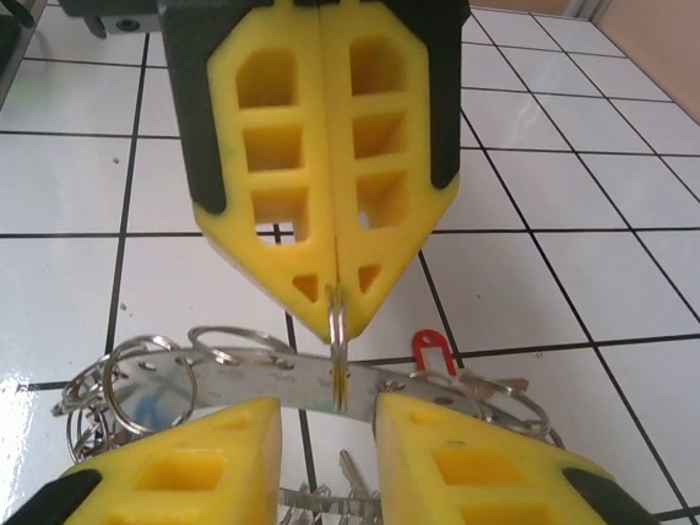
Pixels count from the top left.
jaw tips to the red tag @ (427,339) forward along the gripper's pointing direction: 7 inches.
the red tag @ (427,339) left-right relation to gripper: Right.
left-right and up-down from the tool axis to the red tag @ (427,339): Right 3 inches, down 4 inches.
